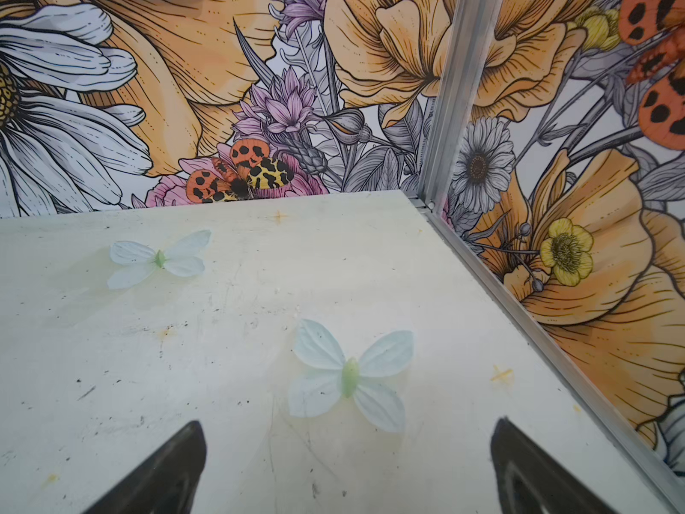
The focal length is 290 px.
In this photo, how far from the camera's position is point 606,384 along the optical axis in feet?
0.87

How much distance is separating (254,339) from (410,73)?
0.39 m

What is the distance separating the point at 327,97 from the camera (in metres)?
0.40

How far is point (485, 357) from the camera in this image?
240 mm

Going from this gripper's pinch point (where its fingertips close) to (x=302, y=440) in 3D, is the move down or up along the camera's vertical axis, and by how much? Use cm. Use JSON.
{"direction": "down", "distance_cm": 5.9}

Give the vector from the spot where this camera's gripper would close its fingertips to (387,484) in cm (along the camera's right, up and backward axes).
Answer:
(2.7, -7.5, -7.8)

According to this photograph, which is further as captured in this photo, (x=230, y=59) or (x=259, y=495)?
(x=230, y=59)

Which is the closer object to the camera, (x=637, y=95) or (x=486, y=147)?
(x=637, y=95)

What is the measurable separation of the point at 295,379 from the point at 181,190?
334 mm

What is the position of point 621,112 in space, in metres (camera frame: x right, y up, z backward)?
(0.234, 0.112, -0.242)

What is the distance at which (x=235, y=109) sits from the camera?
15.07 inches

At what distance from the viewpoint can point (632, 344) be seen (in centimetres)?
24.3

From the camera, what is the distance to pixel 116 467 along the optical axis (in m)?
0.17

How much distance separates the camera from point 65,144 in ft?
1.18

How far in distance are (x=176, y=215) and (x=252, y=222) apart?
10.2cm

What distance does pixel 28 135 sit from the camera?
34.6cm

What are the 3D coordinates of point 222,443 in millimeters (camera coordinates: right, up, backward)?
(-77, -113, -183)

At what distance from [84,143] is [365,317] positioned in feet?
1.29

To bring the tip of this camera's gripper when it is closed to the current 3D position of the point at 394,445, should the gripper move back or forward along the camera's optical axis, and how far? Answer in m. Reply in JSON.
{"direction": "forward", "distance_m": 0.094}

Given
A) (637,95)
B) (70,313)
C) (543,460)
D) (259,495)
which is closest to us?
(543,460)

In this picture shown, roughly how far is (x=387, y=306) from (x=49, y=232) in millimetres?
399

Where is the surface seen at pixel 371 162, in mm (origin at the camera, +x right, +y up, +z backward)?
(47, 141, -472)

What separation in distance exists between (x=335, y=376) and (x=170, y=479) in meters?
0.16

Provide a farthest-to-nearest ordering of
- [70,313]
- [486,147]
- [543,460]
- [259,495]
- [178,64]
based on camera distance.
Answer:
[486,147] > [178,64] > [70,313] > [259,495] > [543,460]

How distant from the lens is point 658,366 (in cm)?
22.6

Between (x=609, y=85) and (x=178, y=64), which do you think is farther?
(x=178, y=64)

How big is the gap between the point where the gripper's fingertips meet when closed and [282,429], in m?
0.12
